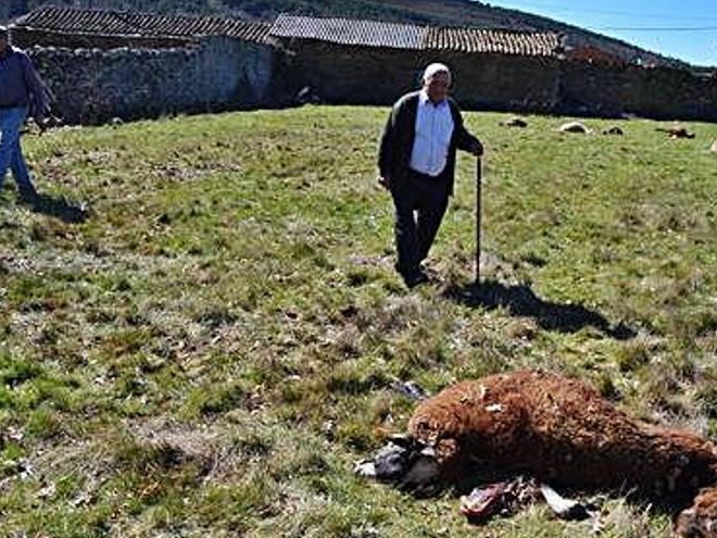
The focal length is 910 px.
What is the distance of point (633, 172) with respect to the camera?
55.8 feet

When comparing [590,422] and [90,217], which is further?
[90,217]

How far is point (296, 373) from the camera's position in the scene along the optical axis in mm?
6058

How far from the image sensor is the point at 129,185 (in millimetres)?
12584

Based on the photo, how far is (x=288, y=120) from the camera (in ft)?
79.3

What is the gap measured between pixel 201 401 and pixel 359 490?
138cm

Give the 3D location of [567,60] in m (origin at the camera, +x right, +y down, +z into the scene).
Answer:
(8.55, -8.53, 37.22)

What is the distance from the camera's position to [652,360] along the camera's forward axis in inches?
258

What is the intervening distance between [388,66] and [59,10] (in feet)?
49.3

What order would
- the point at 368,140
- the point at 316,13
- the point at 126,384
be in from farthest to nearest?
the point at 316,13
the point at 368,140
the point at 126,384

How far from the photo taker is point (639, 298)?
27.0 ft

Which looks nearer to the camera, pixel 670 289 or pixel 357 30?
pixel 670 289

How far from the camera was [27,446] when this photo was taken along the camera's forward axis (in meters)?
4.79

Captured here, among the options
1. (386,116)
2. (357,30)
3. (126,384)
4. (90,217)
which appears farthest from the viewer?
(357,30)

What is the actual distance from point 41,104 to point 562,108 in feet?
93.1

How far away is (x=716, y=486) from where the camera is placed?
4.26 m

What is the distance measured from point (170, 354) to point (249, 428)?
4.55ft

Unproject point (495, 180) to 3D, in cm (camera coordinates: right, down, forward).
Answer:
(226, -145, 1496)

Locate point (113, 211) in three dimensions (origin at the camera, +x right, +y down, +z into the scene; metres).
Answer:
(-2.90, -0.68, 10.73)

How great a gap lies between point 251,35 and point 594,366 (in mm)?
35656

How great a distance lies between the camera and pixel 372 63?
121 feet

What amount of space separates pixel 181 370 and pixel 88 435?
1.14m

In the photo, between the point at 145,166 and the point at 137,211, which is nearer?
the point at 137,211
